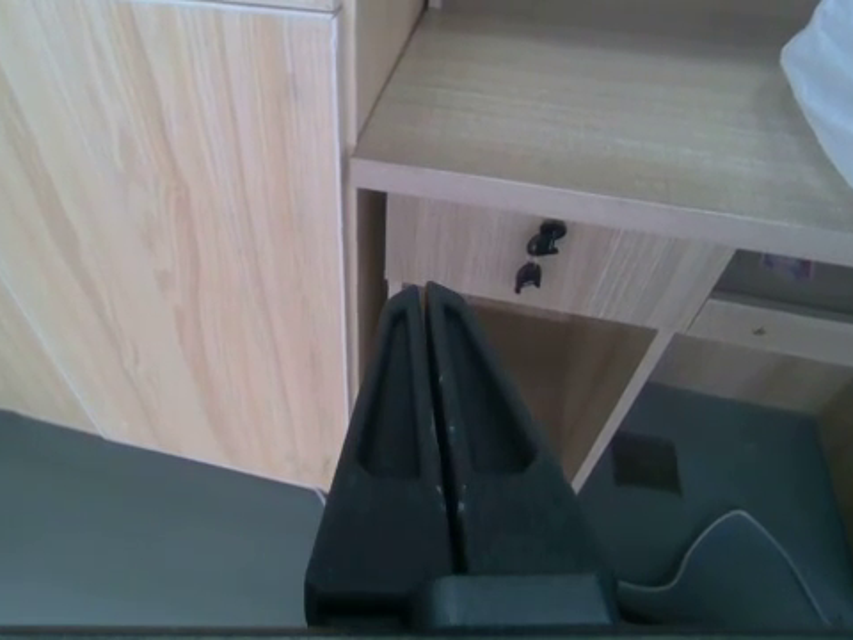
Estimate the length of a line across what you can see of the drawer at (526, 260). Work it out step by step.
Actual size ≈ 29.8 cm
Endpoints: (388, 239), (709, 290)
Size in pixels = √((709 − 388)² + (290 − 239)²) = 325 px
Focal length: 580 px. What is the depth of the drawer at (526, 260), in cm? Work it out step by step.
Depth = focal length × actual size ÷ size in pixels = 580 × 29.8 ÷ 325 = 53.2 cm
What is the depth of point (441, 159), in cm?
49.3
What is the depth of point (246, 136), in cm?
49.7
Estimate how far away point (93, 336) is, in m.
0.775
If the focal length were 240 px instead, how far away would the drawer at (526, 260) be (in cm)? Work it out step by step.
Depth = focal length × actual size ÷ size in pixels = 240 × 29.8 ÷ 325 = 22.0 cm
